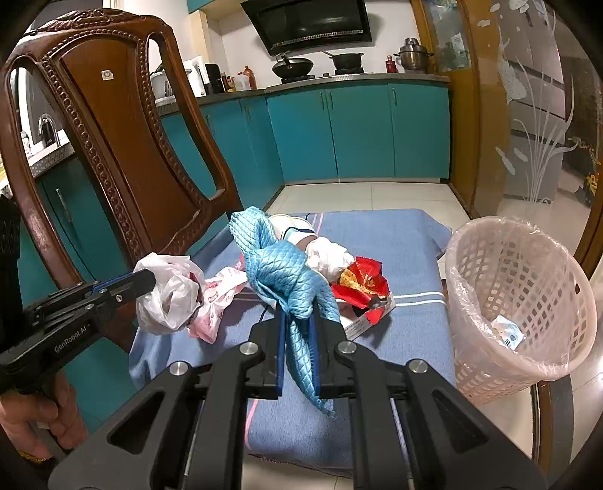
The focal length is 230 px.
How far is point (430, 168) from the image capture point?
1387mm

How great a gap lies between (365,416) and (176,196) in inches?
16.12

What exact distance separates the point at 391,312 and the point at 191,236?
1.108 ft

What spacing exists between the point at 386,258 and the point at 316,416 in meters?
0.250

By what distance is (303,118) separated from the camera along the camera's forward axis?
1.433 m

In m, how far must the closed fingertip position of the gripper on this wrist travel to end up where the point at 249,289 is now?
0.237

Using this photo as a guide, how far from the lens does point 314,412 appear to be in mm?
184

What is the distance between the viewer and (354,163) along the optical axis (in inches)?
60.74

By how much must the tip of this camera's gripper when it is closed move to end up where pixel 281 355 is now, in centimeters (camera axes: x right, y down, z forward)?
(-0.7, 0.2, -5.4)

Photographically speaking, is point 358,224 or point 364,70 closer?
point 358,224

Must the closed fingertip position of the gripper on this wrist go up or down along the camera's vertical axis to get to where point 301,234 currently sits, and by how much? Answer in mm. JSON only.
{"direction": "up", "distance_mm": 53}

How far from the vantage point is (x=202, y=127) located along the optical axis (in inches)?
16.25

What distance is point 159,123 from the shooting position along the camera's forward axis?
1.035 ft

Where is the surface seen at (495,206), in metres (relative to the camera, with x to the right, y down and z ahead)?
(0.909, -0.177, 0.767)

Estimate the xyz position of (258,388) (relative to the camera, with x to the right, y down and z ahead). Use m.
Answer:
(-0.012, 0.044, 0.061)

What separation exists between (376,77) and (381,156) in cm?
56.0

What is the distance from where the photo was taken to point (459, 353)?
197 mm

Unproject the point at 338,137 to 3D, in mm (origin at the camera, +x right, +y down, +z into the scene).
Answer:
(280, -734, 1456)

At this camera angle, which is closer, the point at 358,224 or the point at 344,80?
the point at 358,224

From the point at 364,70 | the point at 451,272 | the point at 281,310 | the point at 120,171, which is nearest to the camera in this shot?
the point at 281,310

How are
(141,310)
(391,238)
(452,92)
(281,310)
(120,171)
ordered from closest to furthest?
1. (281,310)
2. (141,310)
3. (120,171)
4. (391,238)
5. (452,92)

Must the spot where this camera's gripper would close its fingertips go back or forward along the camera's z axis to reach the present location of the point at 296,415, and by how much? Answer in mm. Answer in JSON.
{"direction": "forward", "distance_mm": 56}

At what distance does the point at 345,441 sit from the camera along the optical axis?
0.153 metres

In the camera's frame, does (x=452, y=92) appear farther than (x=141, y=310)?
Yes

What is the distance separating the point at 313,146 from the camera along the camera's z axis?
154.4cm

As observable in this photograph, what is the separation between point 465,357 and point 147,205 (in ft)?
1.558

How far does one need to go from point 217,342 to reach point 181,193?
0.857 ft
